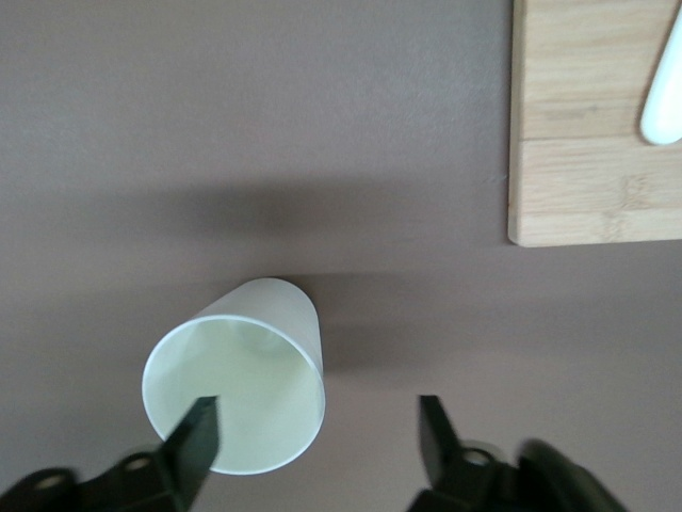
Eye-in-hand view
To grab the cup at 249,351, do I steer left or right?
left
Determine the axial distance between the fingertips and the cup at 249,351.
0.081 m
